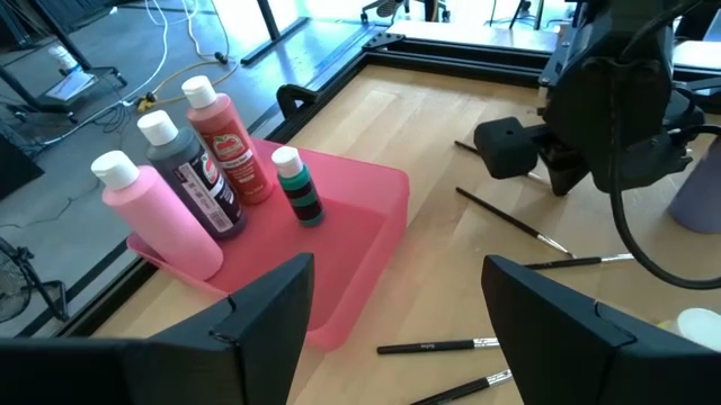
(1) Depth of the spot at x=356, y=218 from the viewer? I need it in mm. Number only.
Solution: 431
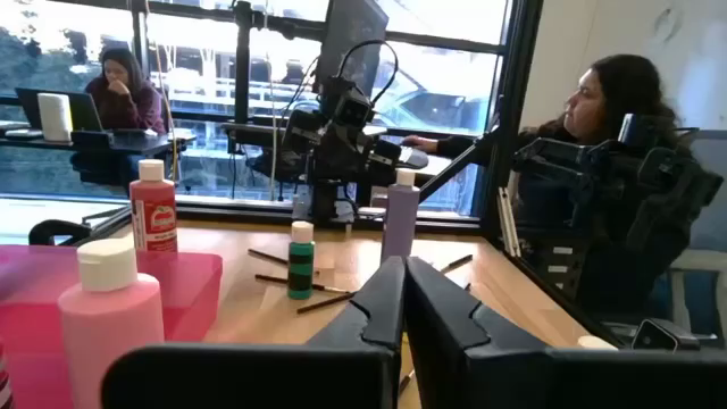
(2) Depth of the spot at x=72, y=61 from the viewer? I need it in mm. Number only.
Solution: 2947
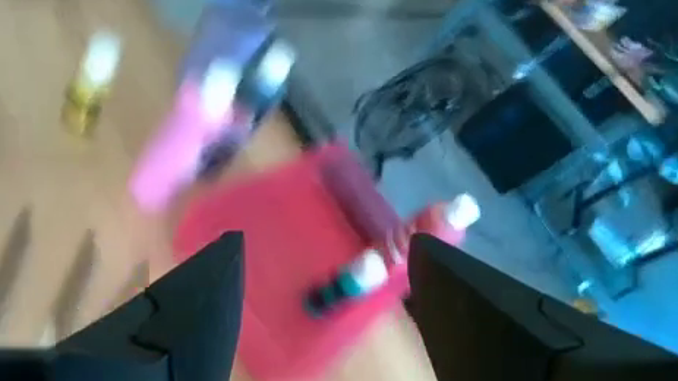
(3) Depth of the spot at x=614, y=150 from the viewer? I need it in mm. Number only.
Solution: 3111
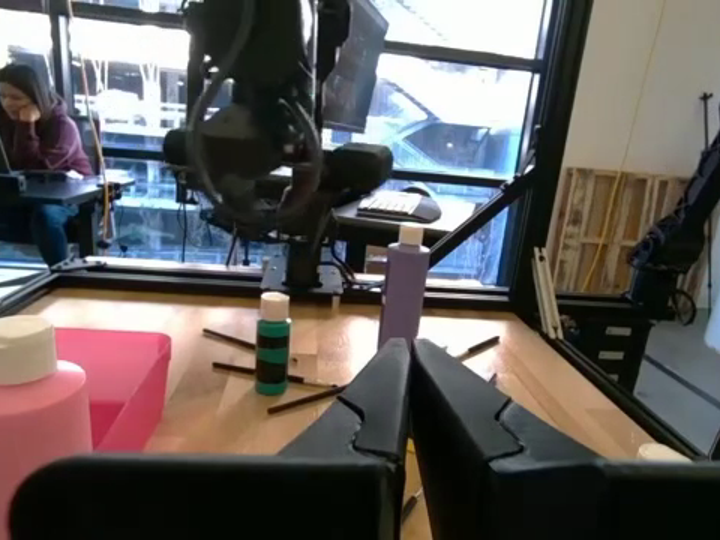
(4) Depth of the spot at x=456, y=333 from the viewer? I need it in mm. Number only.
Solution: 694
